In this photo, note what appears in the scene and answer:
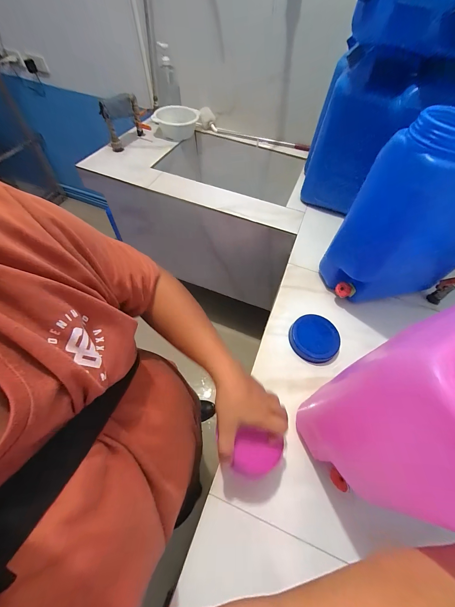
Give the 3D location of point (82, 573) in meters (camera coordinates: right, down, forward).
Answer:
(-0.095, 0.177, 0.168)

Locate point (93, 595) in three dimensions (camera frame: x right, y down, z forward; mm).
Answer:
(-87, 189, 166)

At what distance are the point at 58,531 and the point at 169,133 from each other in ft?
4.394

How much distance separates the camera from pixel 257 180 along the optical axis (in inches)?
52.11

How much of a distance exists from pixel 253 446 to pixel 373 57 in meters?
0.919

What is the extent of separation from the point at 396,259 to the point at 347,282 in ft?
0.411

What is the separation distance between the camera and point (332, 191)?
837mm

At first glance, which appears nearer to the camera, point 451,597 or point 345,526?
point 451,597

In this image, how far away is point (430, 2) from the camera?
43.4 centimetres

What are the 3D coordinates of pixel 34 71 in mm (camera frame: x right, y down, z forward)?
(-1117, -1360, 1370)

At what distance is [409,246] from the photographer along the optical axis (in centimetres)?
50.2

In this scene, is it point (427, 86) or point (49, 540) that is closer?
point (49, 540)

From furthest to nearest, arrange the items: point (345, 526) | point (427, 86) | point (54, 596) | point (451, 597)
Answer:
point (427, 86), point (345, 526), point (451, 597), point (54, 596)

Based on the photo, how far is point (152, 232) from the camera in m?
1.172

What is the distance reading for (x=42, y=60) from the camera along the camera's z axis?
1.316 m

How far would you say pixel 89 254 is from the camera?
26.1 centimetres

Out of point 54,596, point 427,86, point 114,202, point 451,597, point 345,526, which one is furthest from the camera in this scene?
point 114,202

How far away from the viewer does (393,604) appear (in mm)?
216

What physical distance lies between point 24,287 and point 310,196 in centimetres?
92.7

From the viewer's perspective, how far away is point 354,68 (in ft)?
1.982

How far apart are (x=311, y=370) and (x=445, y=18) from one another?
30.47 inches

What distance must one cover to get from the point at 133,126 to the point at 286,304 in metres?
1.113
